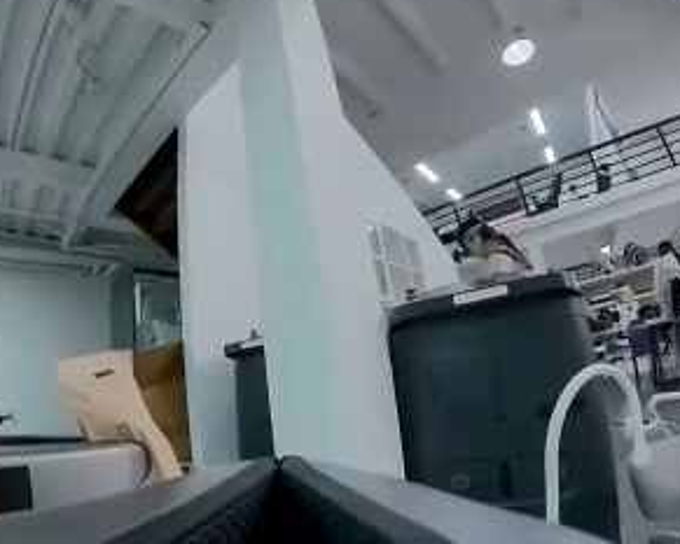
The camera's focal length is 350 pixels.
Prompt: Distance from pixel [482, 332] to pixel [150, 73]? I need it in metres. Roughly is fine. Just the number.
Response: 2.0

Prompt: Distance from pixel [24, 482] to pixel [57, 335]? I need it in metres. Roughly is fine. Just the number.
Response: 4.0

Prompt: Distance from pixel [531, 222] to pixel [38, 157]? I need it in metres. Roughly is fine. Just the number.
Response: 6.0

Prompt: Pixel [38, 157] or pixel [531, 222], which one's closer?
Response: pixel [38, 157]

